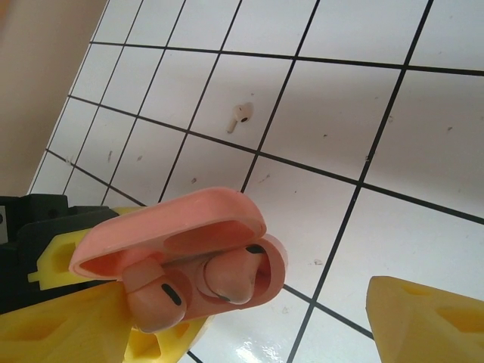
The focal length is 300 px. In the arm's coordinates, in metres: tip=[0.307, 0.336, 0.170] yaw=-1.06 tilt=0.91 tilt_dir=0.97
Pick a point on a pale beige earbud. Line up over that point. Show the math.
Pale beige earbud: at (240, 116)
Going straight down, the gripper lands at: (248, 294)
Error right in the image ≈ -0.084 m
Error up in the image ≈ 0.164 m
Image right, in the arm's axes = (cos(yaw), sin(yaw)) = (cos(-1.06), sin(-1.06)) = (0.489, -0.872)
Image up, in the arm's axes = (-sin(yaw), cos(yaw)) = (0.872, 0.489)
Move = error right * image right + error up * image up = -0.084 * (0.489, -0.872) + 0.164 * (0.872, 0.489) = (0.102, 0.153) m
Goal = tip + move = (0.307, 0.336) + (0.102, 0.153) = (0.409, 0.489) m
Length of the move = sqrt(0.102^2 + 0.153^2) = 0.184 m
Already lined up (within 0.02 m)? 0.184 >= 0.02, so no
